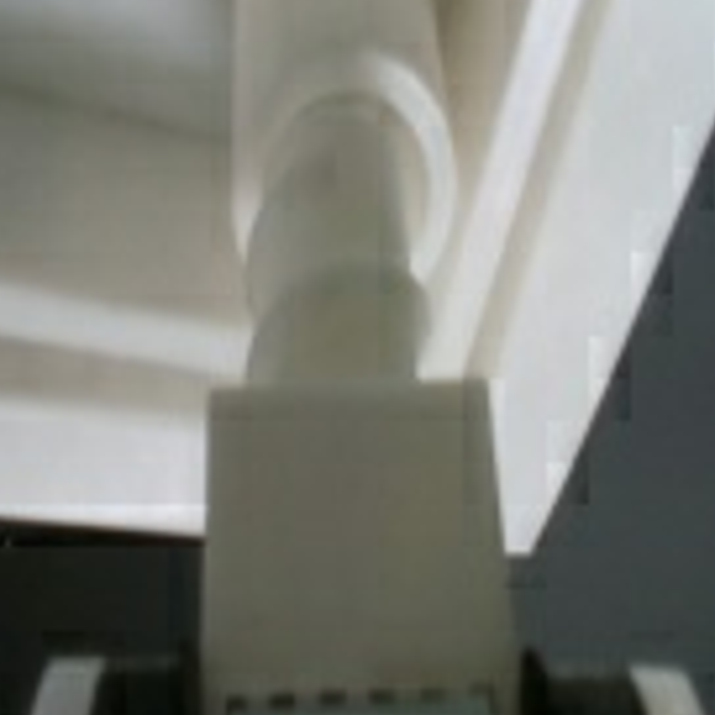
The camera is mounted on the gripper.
the spot at pixel 654,349 distance from viewpoint - 0.189 meters.
depth of the spot at pixel 680,707 - 0.078 meters.
direct distance the spot at pixel 654,349–the spot at pixel 680,707 - 0.119 meters.
